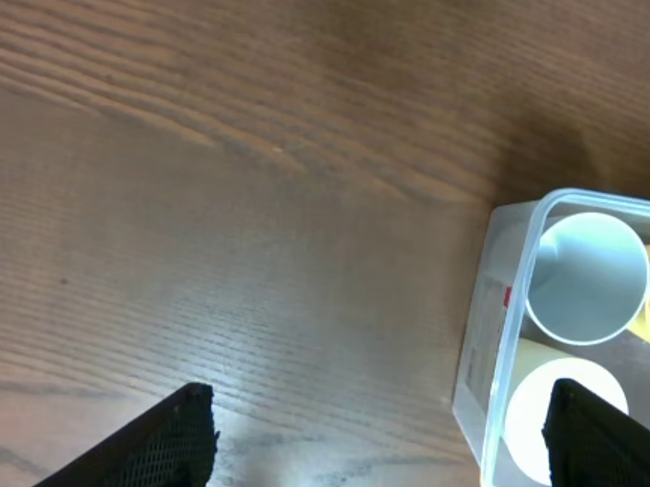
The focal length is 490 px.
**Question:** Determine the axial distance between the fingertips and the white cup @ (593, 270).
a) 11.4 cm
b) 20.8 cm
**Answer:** b) 20.8 cm

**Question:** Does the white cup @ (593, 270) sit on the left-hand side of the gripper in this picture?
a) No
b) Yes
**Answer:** a) No

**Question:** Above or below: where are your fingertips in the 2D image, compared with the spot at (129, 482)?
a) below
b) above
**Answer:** b) above

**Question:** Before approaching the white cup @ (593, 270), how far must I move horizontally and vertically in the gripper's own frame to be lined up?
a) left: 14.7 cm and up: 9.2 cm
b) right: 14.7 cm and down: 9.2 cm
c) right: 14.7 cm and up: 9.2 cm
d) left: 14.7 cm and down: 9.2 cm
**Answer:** b) right: 14.7 cm and down: 9.2 cm

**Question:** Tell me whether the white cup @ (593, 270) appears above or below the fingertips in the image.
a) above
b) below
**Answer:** a) above

